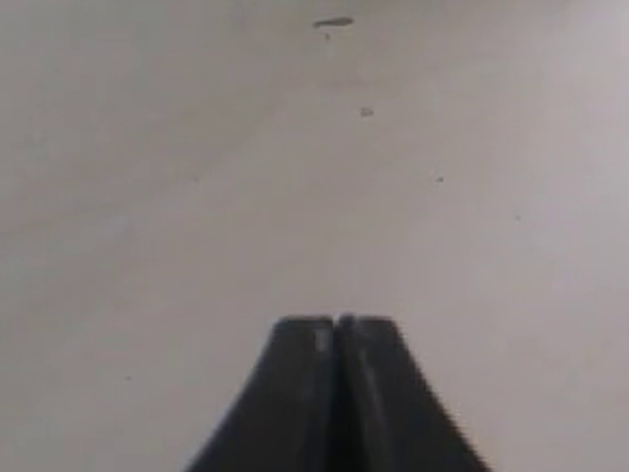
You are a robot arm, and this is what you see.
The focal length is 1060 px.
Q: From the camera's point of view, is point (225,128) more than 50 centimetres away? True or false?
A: false
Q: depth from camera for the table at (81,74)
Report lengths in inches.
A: It's roughly 12.7 inches from the lens.
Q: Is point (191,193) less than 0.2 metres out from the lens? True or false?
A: false
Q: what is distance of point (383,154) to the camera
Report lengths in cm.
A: Around 34.8 centimetres.
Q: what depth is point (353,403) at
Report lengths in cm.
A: 9.8 centimetres or so.
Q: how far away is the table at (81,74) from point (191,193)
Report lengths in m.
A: That's roughly 0.049 metres.
